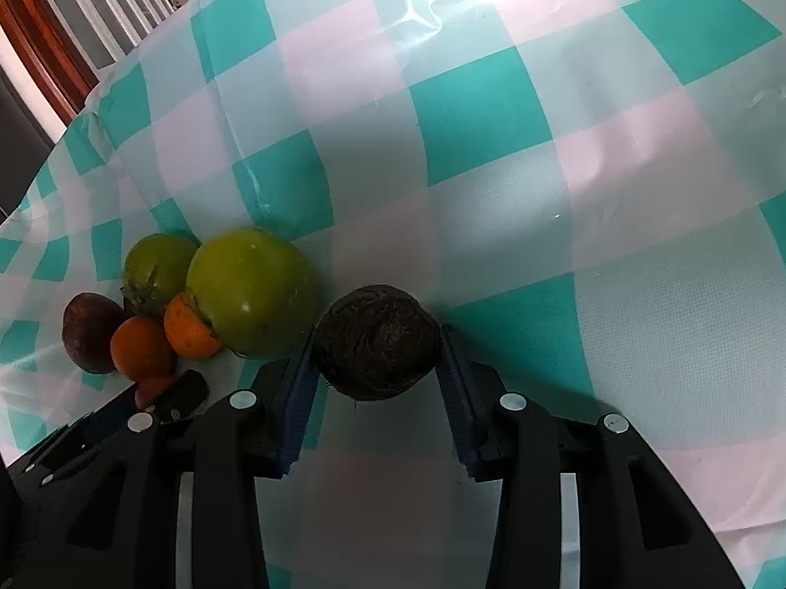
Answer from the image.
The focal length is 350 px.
Can you estimate how wide the dark purple fruit at (374,342) actually is? Round it. Spell it out. four centimetres
Tell me the distance from the viewpoint to the dark purple fruit at (374,342). Round it. Spell it out. eleven centimetres
The green fruit at (254,288) is how far from the camera? Round it. Spell it out. thirteen centimetres
